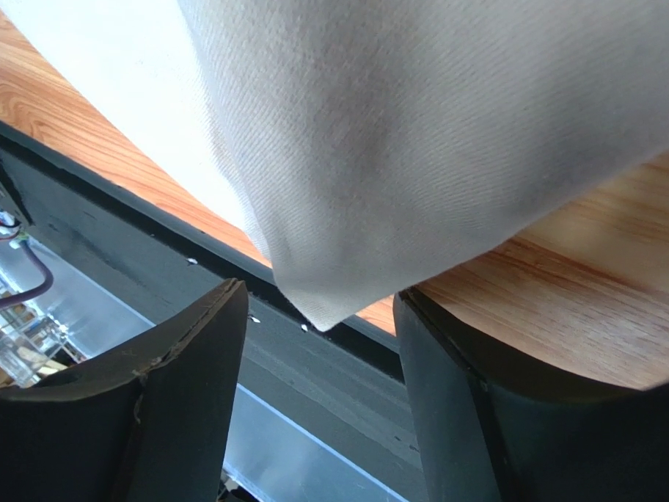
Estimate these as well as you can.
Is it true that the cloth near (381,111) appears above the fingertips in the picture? Yes.
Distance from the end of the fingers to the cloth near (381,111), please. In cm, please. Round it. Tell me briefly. The distance separating the cloth near (381,111) from the fingertips is 7 centimetres.
